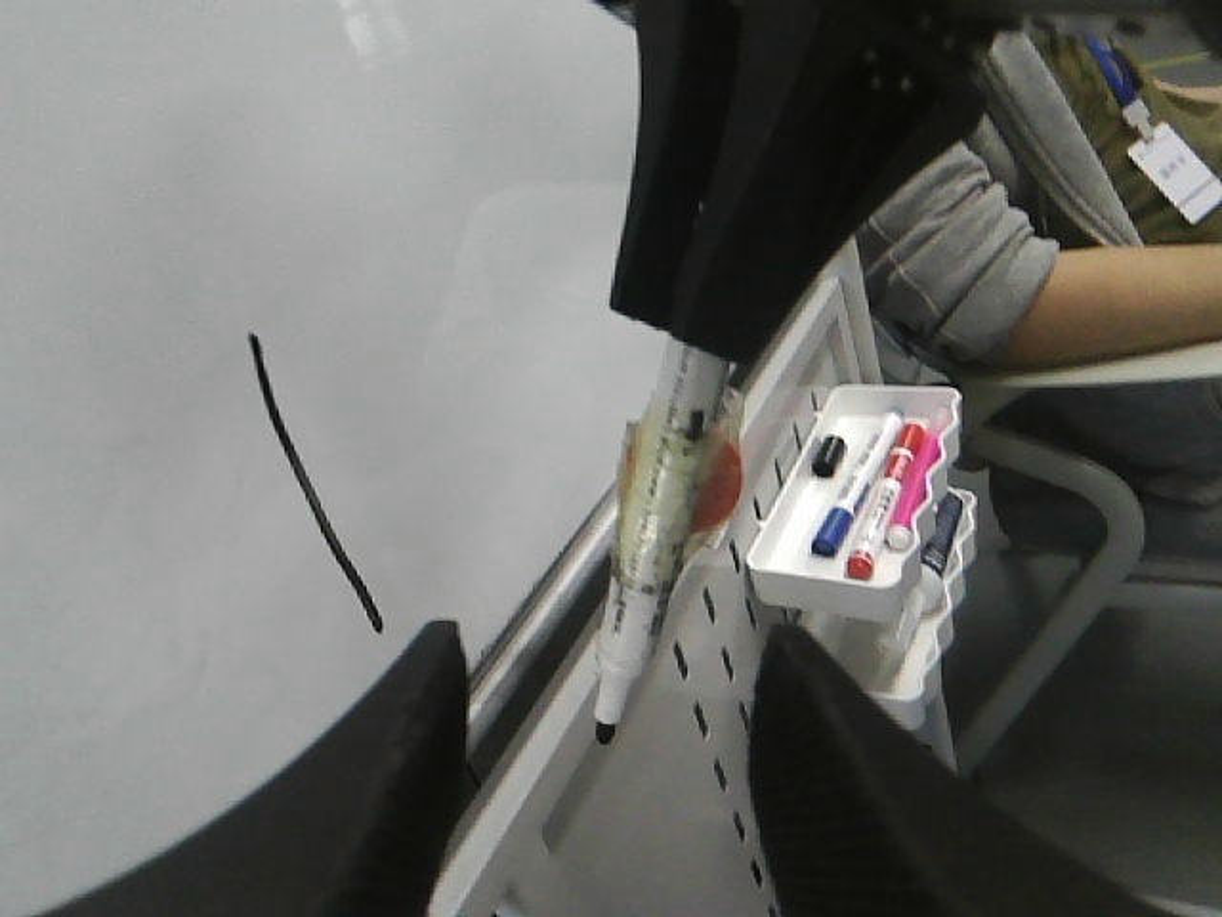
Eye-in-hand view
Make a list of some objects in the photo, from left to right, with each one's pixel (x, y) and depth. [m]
- white plastic tray: [783, 570], 0.519 m
- black marker cap: [831, 451], 0.617 m
- blue marker: [837, 524], 0.551 m
- red marker: [860, 566], 0.513 m
- pink marker: [900, 535], 0.529 m
- chair: [1123, 553], 0.839 m
- white ID badge: [1165, 159], 0.876 m

